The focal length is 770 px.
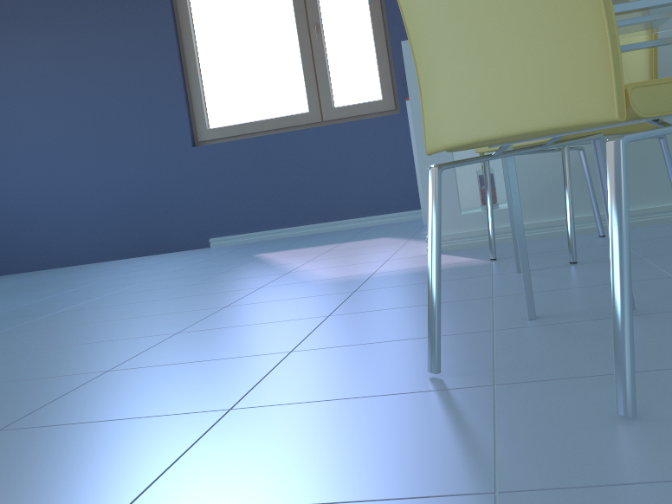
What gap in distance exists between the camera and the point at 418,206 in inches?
200

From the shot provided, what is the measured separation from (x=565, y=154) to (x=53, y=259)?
4.51 meters

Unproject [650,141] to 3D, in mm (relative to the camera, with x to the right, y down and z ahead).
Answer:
(1119, -392, 2700)

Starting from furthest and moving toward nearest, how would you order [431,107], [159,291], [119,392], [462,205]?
[462,205] > [159,291] > [119,392] > [431,107]

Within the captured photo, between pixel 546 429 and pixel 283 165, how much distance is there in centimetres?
448

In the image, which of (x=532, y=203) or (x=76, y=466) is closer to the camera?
(x=76, y=466)

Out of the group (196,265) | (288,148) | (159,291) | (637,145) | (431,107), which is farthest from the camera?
(288,148)

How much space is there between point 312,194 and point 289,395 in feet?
13.4

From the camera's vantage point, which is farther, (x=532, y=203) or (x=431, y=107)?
(x=532, y=203)

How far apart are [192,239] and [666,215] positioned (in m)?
3.49

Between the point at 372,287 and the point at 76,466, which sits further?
the point at 372,287

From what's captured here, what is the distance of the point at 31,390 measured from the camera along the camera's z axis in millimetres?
1496

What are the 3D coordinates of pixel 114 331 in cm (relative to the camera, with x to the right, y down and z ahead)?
(-60, 22, 211)

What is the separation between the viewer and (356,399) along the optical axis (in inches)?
43.3

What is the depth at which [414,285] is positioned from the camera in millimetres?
2128

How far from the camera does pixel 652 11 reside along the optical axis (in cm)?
164

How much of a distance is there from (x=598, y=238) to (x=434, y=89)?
5.41ft

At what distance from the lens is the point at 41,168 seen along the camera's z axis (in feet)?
18.4

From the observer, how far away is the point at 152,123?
5388 mm

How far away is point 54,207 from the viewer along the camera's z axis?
5.61 meters

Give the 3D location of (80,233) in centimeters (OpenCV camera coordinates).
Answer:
(-185, -14, 559)

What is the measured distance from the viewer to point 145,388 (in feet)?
4.50

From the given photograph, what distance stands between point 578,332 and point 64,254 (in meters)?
4.96
